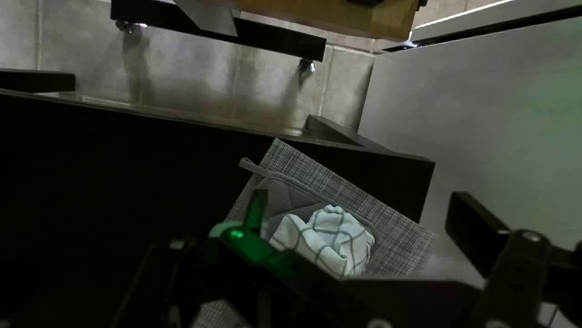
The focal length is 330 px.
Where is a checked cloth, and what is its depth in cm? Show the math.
Pixel: (336, 242)
Opposite edges: (284, 215), (370, 257)
Size in pixels = √((370 − 284)² + (257 − 215)²) = 96 px
Physical size ≈ 13.1 cm
Distance = focal length × physical size ÷ size in pixels = 330 × 13.1 ÷ 96 = 45.0 cm
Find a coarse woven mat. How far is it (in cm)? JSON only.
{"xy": [313, 175], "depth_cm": 47.0}
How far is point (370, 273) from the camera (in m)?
0.53
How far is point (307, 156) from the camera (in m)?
0.47
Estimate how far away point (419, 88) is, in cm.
86.1
